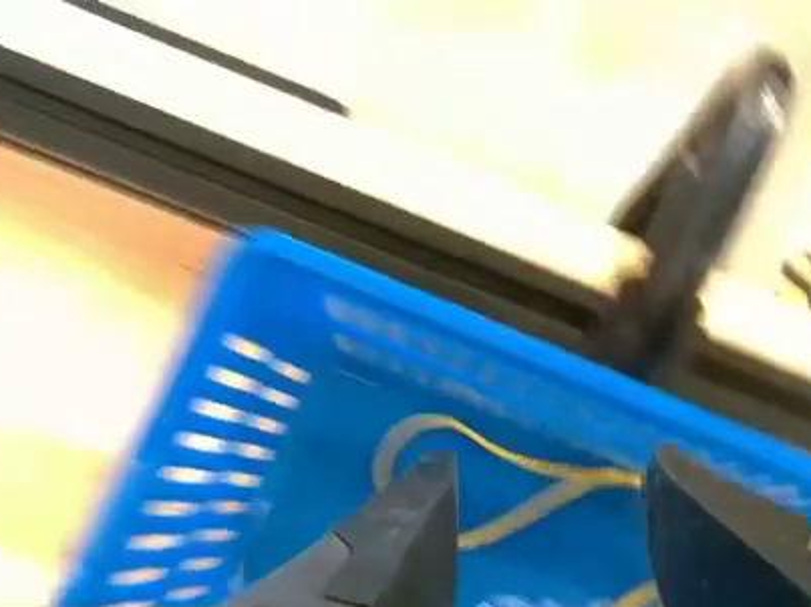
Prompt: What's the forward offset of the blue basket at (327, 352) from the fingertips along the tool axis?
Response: 2.4 inches

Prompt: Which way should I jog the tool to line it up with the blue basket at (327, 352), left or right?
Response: left

